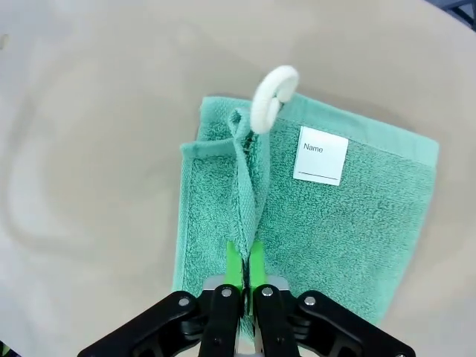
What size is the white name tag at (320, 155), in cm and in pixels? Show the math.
True size ≈ 3.2 cm
Edges: (316, 182), (325, 133)
Apparent size = sqrt((325 - 316)^2 + (182 - 133)^2) = 50 px
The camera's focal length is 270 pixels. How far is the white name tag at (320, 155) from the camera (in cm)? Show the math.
Depth = focal length * true size / apparent size = 270 * 3.2 / 50 = 17.3 cm
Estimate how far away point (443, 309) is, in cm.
20.5
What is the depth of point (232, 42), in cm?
17.2
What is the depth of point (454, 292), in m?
0.200
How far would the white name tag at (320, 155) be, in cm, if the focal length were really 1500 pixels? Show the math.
Depth = focal length * true size / apparent size = 1500 * 3.2 / 50 = 96.0 cm
